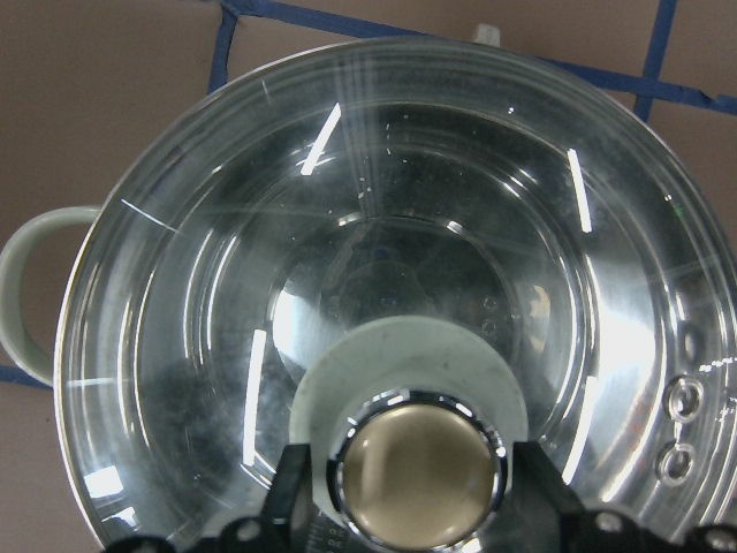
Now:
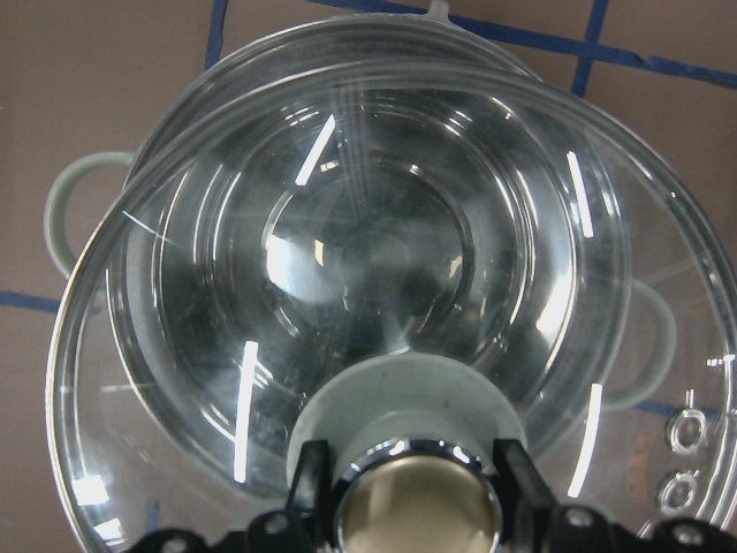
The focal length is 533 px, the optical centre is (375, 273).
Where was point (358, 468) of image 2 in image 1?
moved
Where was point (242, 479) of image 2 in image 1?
out of view
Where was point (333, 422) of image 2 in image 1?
moved
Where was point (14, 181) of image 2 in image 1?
out of view
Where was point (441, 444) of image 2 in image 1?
moved
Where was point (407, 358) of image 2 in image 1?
moved
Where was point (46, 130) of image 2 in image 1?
[22, 176]
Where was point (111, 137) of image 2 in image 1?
[95, 184]
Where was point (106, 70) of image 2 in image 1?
[92, 109]
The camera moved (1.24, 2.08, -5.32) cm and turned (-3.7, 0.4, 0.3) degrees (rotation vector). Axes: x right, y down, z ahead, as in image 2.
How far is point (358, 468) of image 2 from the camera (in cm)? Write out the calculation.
Match in image 1: it moved, so can't triangulate
Depth by eye ≈ 13.0 cm
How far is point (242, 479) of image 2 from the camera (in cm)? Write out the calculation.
Match in image 1: out of view, so can't triangulate
Depth by eye ≈ 24.3 cm
